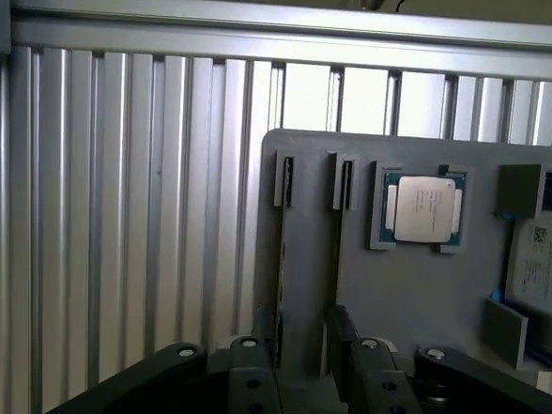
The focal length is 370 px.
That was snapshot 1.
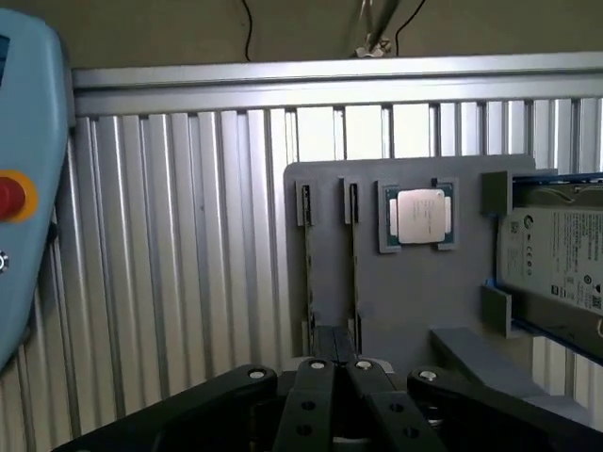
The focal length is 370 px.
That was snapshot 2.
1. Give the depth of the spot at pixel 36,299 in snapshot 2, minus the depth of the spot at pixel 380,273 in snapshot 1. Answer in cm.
5.7cm.
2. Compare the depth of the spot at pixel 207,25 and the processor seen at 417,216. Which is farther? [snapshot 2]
The spot at pixel 207,25.
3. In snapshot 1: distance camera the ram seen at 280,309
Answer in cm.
24.7cm.
